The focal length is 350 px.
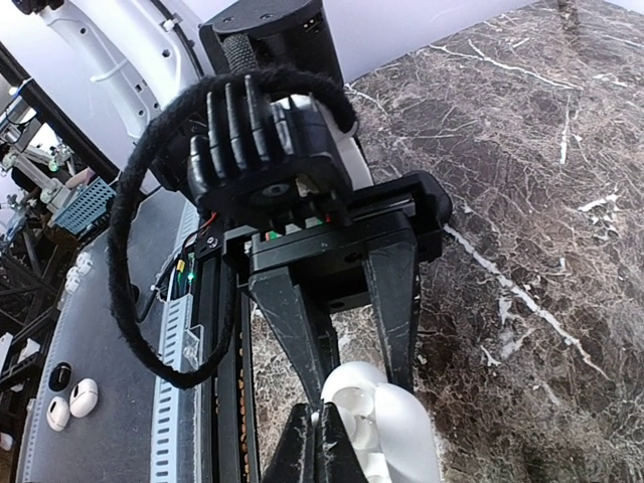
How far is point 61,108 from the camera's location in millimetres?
500

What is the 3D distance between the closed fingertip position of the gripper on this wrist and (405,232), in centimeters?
7.7

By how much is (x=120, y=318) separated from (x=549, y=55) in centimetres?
51.7

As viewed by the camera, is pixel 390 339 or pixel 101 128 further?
pixel 101 128

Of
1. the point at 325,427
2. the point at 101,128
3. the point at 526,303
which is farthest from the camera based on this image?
the point at 101,128

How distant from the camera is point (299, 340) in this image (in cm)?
13.1

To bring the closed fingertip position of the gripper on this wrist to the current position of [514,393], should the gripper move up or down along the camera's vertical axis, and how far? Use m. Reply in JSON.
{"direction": "down", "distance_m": 0.039}

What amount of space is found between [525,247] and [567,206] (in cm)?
5.2

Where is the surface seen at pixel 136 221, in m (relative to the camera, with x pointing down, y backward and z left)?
(-0.040, -0.619, 0.346)

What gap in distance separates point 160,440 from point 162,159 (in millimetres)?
297

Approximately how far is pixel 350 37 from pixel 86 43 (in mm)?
423

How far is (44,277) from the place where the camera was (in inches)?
99.70

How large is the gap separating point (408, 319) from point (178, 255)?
390mm

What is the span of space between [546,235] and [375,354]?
0.513 feet

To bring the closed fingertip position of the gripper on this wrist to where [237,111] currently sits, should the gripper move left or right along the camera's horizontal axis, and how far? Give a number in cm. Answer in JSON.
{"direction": "left", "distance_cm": 1.7}

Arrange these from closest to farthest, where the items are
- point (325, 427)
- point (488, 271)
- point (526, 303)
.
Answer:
1. point (325, 427)
2. point (526, 303)
3. point (488, 271)

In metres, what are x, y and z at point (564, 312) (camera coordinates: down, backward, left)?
(0.046, -0.180, -0.164)

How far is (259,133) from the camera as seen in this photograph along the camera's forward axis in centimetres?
6.7

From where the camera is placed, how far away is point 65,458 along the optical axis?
0.31 metres

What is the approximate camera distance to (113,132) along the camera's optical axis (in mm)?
562

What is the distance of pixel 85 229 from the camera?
0.81 meters

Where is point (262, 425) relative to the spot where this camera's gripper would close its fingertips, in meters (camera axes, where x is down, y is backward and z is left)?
(0.090, -0.147, 0.039)

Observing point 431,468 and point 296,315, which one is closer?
point 431,468

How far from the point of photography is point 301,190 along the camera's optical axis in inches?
3.58

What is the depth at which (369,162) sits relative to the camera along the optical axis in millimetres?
371

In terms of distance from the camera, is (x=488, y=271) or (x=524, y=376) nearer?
(x=524, y=376)

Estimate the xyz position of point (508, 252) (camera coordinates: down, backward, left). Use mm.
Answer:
(7, -228, -146)
